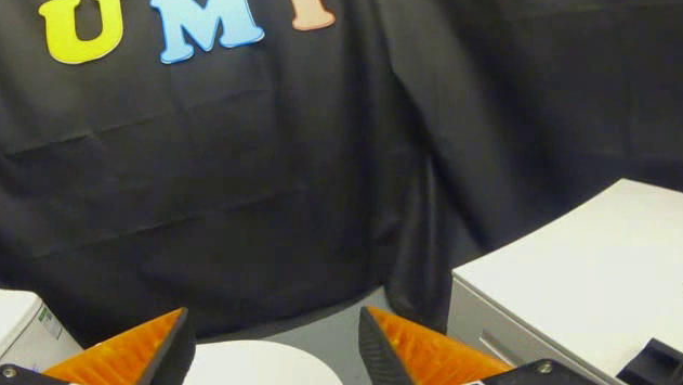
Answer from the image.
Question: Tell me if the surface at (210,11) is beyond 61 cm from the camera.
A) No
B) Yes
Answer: B)

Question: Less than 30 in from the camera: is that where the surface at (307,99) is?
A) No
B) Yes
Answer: A)

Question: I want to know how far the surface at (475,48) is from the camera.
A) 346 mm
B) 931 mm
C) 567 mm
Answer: B)

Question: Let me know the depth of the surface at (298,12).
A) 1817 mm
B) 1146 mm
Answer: B)

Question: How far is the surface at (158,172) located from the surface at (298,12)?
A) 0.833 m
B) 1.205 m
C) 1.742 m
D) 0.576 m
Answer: A)

